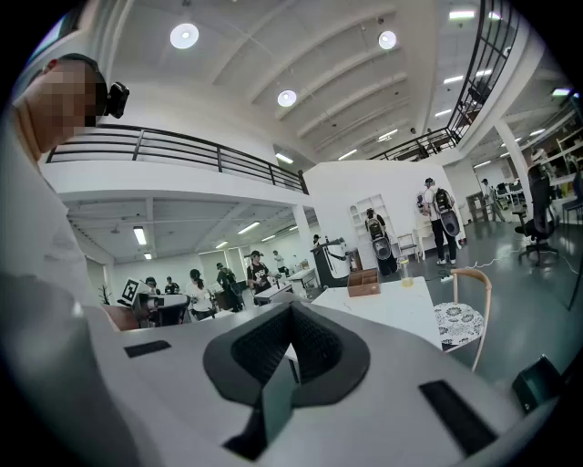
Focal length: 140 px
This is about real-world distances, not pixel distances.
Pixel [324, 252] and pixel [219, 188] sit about 2.42 metres from each other.
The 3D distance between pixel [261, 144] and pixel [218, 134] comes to 1.43 metres.
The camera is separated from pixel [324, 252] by 2.98 metres.
